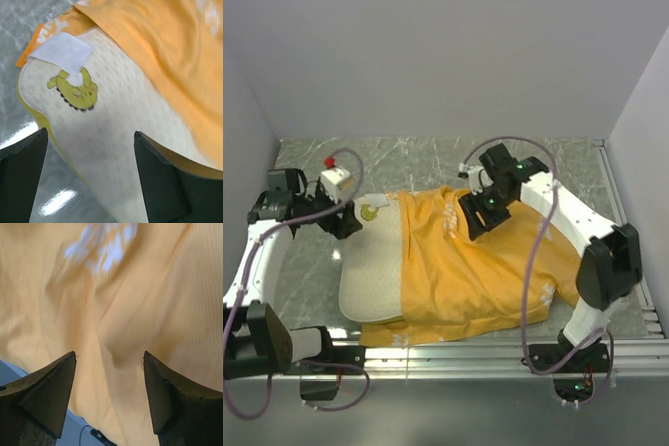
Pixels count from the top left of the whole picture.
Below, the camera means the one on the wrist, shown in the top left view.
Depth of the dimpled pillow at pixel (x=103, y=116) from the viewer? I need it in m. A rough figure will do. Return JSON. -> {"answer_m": 0.23}
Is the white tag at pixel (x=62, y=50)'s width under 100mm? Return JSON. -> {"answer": true}
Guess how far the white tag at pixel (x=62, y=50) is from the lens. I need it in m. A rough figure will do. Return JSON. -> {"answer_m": 0.23}
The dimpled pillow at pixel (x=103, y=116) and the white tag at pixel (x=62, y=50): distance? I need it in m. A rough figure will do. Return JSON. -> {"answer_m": 0.10}
